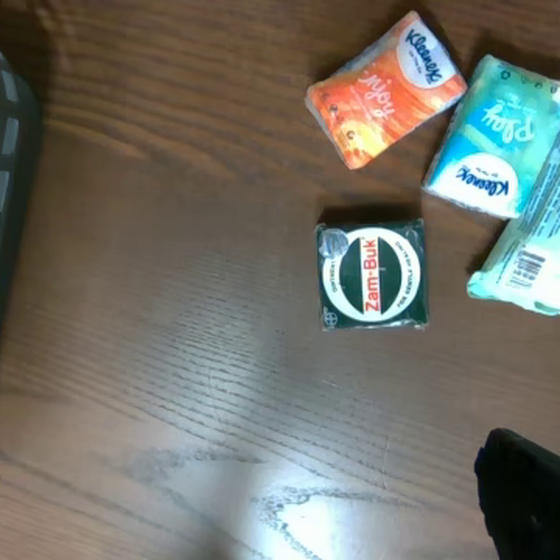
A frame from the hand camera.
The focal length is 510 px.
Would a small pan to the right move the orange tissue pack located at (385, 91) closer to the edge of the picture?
No

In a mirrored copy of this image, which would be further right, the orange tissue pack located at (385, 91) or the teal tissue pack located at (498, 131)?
The orange tissue pack

